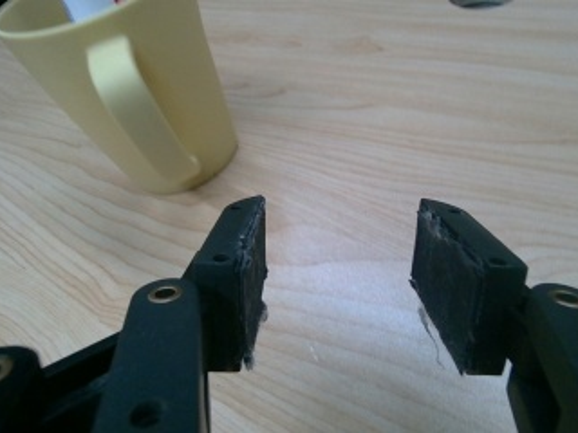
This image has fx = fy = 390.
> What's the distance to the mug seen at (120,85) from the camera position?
Approx. 14.7 centimeters
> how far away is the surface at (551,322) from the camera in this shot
Approx. 6.1 centimeters
